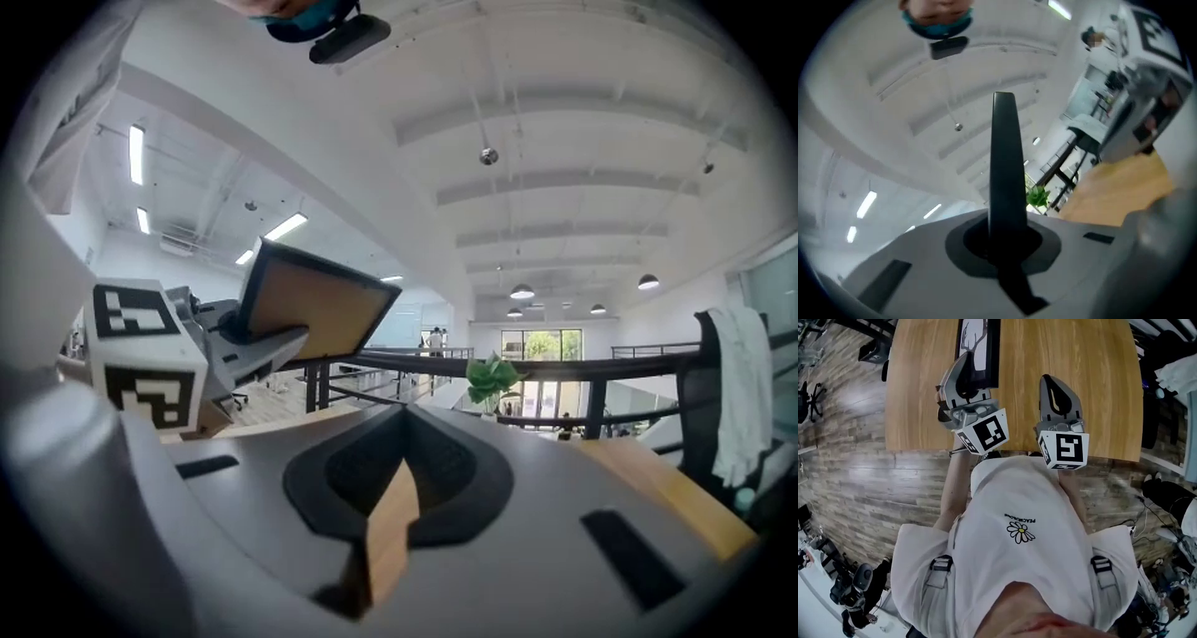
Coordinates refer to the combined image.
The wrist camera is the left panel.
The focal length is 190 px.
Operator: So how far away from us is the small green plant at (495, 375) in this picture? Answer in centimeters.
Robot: approx. 41.3 cm
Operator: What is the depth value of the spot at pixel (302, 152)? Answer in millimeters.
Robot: approx. 944 mm
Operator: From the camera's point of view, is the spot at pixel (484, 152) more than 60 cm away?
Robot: yes
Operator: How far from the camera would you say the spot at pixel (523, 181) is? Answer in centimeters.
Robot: approx. 236.3 cm
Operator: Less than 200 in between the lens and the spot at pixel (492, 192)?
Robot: yes
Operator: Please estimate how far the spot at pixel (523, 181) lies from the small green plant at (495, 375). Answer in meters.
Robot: approx. 3.452 m
